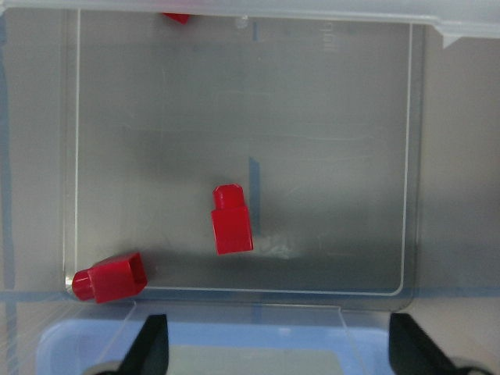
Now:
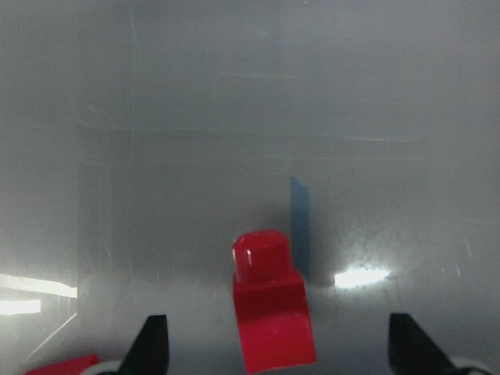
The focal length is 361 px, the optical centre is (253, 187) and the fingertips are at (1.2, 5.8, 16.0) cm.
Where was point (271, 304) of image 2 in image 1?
[230, 219]
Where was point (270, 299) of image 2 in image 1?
[230, 217]
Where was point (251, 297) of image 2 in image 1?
[220, 215]
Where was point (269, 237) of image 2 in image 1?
[232, 186]
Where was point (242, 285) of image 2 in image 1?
[216, 210]
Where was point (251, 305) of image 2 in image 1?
[220, 219]
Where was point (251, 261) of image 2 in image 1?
[222, 198]
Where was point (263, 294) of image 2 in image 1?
[226, 214]
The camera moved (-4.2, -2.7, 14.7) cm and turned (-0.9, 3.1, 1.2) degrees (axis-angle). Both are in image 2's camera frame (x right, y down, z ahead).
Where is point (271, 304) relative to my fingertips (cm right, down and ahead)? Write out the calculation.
Same point in image 1: (230, 219)
Lens distortion: small
Corrected for the turn = (230, 219) rotated by (0.9, -3.1, -1.2) degrees = (211, 214)
Parallax in y = 214 - 304 = -90 px
Pixels from centre = 214 - 187 = 27 px
Depth = (focal length * move down - pixels from centre * move ahead) / parallax = (361 * (-2.7) - 27 * 14.7) / (-90) = (-974.7 - 396.9) / (-90) = -1371.6 / (-90) = 15.2 cm
Right of the camera = (x - centre x) * depth / focal length = (271 - 253) * 15.2 / 361 = 0.8 cm
Down from the camera = (y - centre y) * depth / focal length = (304 - 187) * 15.2 / 361 = 4.9 cm
Offset = (right, down, depth) - fingertips = (0.8, 4.9, 15.2) - (1.2, 5.8, 16.0) = (-0.4, -0.9, -0.8) cm
If I closed now, would that point be between the fingertips? maybe
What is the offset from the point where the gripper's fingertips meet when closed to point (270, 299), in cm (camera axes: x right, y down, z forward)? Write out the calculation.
Same point in image 1: (230, 217)
Lens distortion: small
Corrected for the turn = (230, 217) rotated by (0.9, -3.1, -1.2) degrees = (211, 212)
Parallax in y = 212 - 299 = -87 px
Pixels from centre = 212 - 187 = 25 px
Depth = (focal length * move down - pixels from centre * move ahead) / parallax = (361 * (-2.7) - 25 * 14.7) / (-87) = (-974.7 - 367.5) / (-87) = -1342.2 / (-87) = 15.4 cm
Right of the camera = (x - centre x) * depth / focal length = (270 - 253) * 15.4 / 361 = 0.7 cm
Down from the camera = (y - centre y) * depth / focal length = (299 - 187) * 15.4 / 361 = 4.8 cm
Offset = (right, down, depth) - fingertips = (0.7, 4.8, 15.4) - (1.2, 5.8, 16.0) = (-0.5, -1.0, -0.6) cm
If I closed now, would that point be between the fingertips? maybe
